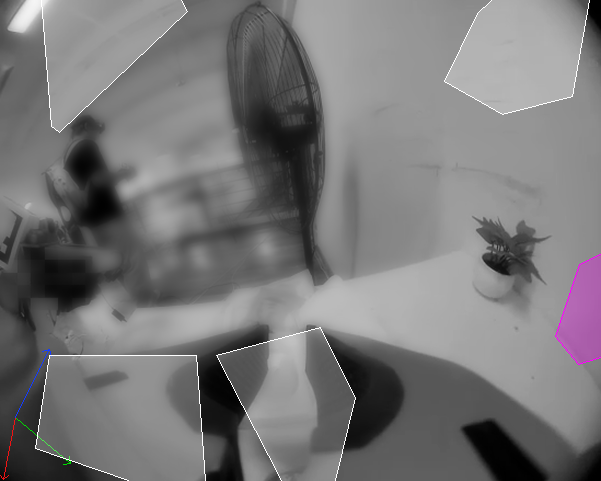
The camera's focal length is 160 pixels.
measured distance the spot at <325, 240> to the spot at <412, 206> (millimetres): 986
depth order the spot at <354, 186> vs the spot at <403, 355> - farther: spot at <354, 186>
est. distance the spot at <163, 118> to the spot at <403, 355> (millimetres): 4767
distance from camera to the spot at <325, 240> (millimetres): 1344
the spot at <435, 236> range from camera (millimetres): 305
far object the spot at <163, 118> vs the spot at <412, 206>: spot at <163, 118>
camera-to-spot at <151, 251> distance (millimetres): 2193
